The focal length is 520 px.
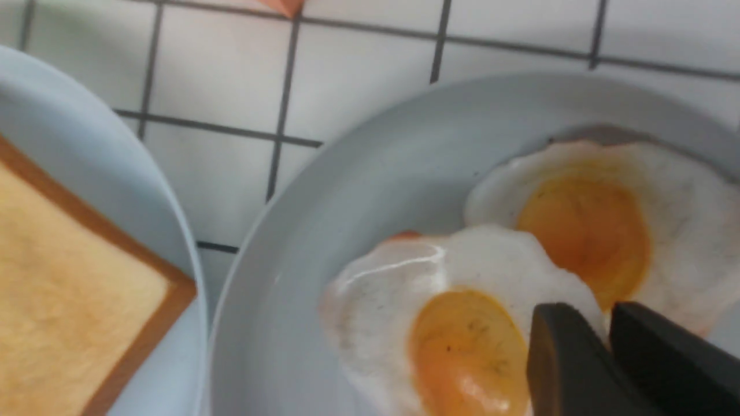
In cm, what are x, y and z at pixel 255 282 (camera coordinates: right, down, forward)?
(-4.1, 2.1, 17.3)

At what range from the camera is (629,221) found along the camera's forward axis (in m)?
0.158

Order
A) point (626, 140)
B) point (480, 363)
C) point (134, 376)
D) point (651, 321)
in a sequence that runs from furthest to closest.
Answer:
point (134, 376), point (626, 140), point (480, 363), point (651, 321)

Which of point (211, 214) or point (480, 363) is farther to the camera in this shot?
point (211, 214)

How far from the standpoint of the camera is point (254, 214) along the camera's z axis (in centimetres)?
18.2

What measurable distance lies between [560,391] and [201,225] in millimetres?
138

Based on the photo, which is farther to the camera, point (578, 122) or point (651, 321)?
point (578, 122)

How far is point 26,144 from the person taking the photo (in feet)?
0.618

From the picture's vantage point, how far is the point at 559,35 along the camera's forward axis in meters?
0.172

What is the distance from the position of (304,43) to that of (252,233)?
6.9cm

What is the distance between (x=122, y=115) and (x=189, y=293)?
68mm

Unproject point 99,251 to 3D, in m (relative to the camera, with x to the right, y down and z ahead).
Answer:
(-0.091, 0.011, 0.170)

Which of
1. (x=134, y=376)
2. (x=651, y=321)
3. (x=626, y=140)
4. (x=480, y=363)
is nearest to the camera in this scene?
(x=651, y=321)

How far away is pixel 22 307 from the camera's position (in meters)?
0.173

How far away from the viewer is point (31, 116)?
0.617 feet

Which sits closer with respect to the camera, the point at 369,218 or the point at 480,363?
the point at 480,363

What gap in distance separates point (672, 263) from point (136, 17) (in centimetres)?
19.7

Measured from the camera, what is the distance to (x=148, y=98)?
18.8cm

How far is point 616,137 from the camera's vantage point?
163mm

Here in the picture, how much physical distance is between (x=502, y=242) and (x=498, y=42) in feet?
0.240

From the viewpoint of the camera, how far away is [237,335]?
17.1 centimetres

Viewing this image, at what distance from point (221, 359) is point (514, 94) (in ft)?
0.411

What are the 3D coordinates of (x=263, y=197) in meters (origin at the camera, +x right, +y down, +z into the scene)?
(-0.041, -0.007, 0.182)
